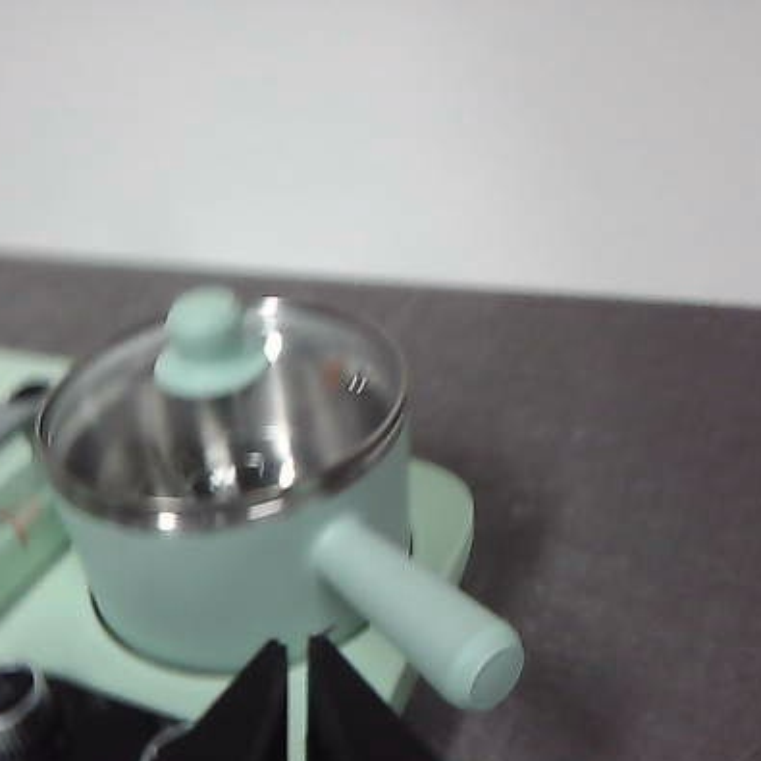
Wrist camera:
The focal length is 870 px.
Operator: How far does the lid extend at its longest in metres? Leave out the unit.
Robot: 0.16
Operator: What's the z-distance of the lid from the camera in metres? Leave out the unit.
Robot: 0.35
